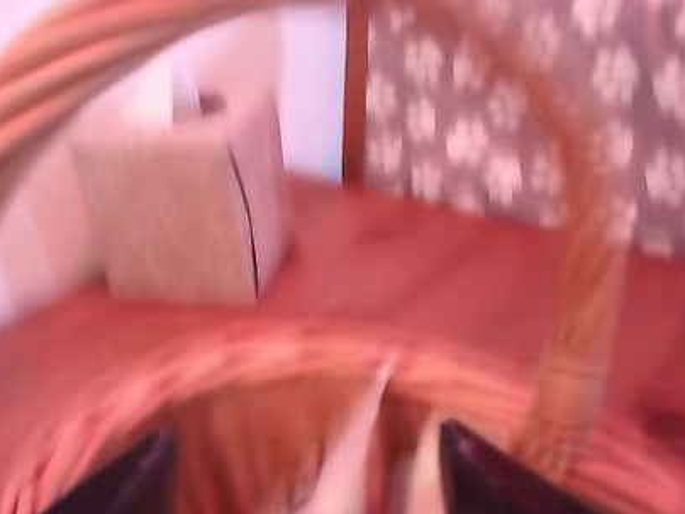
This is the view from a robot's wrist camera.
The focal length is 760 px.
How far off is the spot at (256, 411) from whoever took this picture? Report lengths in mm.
263

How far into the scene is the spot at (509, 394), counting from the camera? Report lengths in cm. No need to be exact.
23

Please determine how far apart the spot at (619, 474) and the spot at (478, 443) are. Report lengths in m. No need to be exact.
0.10

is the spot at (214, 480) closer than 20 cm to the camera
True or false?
false

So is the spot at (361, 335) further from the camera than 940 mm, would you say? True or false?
false

